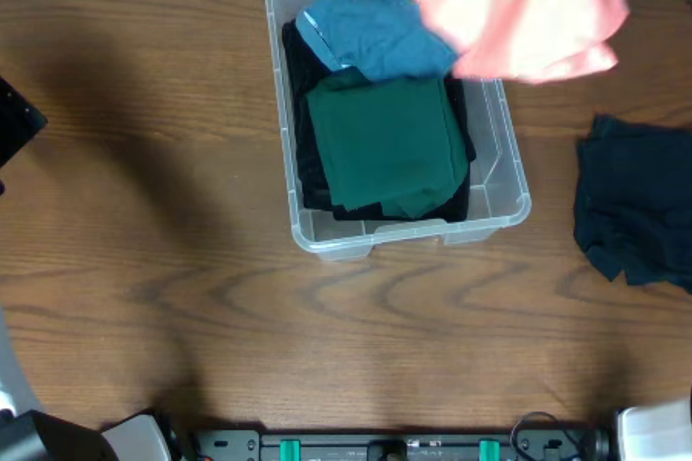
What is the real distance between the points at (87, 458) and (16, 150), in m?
0.340
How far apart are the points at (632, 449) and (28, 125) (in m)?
0.648
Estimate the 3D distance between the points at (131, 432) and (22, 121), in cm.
31.3
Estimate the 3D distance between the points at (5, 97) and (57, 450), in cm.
39.6
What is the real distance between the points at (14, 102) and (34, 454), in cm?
39.7
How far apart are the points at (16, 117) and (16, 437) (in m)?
0.382
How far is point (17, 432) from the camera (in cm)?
38.7
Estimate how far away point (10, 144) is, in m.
0.662
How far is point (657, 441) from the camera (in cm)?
60.3
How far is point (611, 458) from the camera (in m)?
0.689
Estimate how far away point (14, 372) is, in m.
0.440
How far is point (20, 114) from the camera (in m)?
0.679
